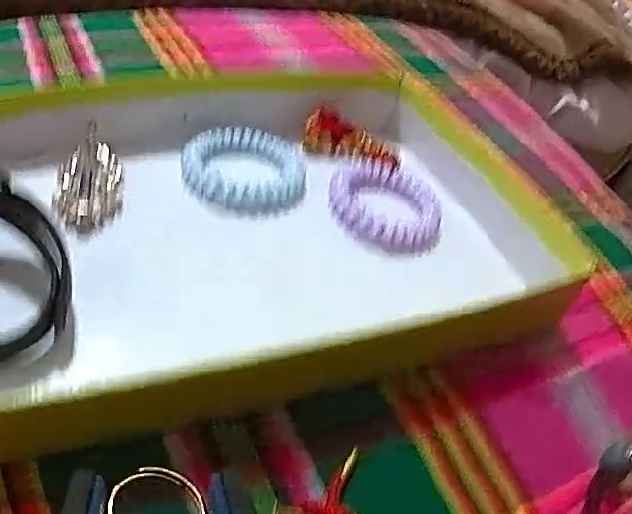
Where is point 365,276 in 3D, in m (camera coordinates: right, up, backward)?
(0.019, -0.007, -0.234)

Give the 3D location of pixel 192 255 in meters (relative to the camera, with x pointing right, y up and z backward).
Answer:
(-0.045, 0.001, -0.216)

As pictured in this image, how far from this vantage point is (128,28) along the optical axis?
14.05 inches

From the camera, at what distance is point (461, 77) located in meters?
0.422

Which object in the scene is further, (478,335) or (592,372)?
(592,372)

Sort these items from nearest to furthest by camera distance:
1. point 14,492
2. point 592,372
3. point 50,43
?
1. point 14,492
2. point 592,372
3. point 50,43

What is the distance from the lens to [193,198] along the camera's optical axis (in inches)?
9.44

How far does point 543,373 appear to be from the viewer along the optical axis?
225mm

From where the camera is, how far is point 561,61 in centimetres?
75.1

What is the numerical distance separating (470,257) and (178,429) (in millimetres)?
155

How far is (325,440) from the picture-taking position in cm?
17.7

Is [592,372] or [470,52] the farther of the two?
[470,52]

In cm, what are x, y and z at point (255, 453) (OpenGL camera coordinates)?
(-1.6, -5.6, -16.6)

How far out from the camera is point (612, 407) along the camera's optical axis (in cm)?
22.5

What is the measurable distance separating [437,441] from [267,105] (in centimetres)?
17.2

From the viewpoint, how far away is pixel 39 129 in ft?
0.758

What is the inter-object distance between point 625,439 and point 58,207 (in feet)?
0.793

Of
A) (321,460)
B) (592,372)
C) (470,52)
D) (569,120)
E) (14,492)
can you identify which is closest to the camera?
(14,492)

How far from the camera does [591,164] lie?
2.869 ft

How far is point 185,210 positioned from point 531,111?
0.958ft

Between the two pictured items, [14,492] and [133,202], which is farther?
[133,202]

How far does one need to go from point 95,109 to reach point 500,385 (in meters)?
0.197

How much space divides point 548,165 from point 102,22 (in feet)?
0.969
